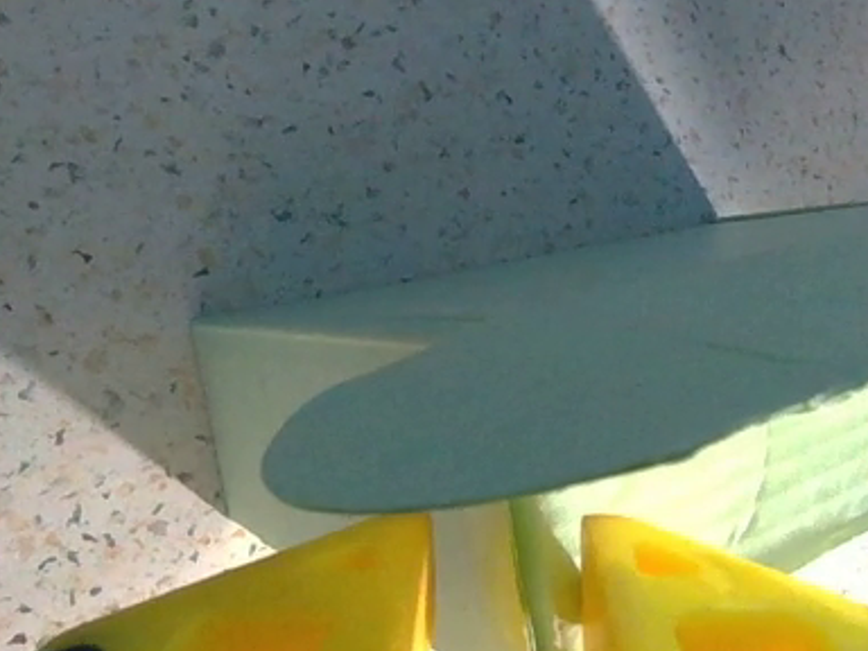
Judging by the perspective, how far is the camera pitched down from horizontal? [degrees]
59
